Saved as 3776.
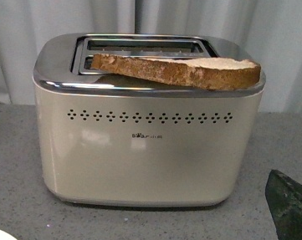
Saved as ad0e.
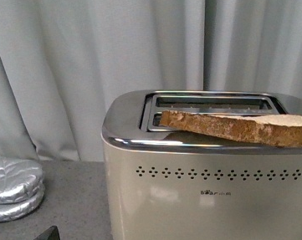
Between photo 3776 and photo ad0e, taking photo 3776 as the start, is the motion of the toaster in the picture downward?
yes

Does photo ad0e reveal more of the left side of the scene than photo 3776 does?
yes

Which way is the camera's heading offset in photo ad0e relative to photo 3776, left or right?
left

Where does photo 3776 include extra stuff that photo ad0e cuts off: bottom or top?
bottom

